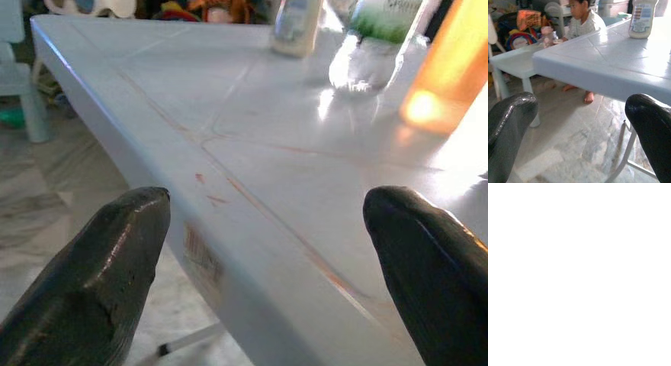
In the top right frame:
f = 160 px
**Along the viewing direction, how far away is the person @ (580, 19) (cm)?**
133.5

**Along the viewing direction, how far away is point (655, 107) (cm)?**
8.0

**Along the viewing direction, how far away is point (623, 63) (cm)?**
29.0

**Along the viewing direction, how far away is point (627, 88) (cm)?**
24.5

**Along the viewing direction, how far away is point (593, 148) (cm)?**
101.1

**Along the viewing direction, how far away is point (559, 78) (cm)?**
32.5

